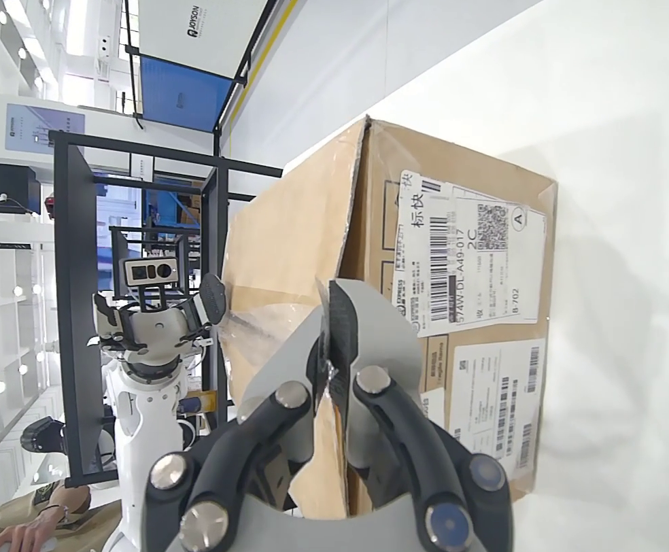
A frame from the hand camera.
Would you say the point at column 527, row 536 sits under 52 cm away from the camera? Yes.
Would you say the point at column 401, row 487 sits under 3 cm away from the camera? No.
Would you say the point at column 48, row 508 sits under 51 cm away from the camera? No.
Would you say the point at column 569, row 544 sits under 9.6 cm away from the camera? No.
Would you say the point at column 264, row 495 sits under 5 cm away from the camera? No.
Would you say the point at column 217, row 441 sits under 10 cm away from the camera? Yes.
